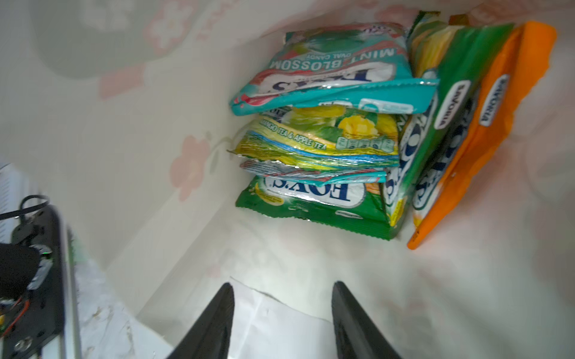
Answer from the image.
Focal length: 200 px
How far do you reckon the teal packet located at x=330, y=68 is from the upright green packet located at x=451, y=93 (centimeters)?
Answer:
About 8.1 centimeters
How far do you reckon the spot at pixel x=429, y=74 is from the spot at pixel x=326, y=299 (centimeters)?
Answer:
About 16.8 centimeters
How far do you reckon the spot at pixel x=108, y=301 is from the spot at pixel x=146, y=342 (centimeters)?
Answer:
About 7.7 centimeters
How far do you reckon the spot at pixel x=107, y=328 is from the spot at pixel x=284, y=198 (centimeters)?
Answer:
About 25.4 centimeters
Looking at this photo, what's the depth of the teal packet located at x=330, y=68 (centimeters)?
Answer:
About 15.6 centimeters
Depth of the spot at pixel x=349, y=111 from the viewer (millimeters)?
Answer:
About 178 millimeters
